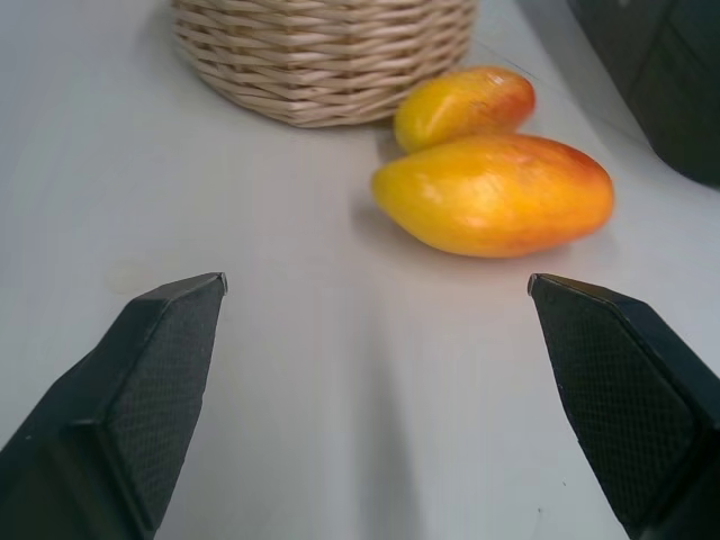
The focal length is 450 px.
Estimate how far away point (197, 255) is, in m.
0.208
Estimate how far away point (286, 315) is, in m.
0.195
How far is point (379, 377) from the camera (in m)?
0.180
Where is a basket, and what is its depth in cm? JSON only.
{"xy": [306, 62], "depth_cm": 22.5}
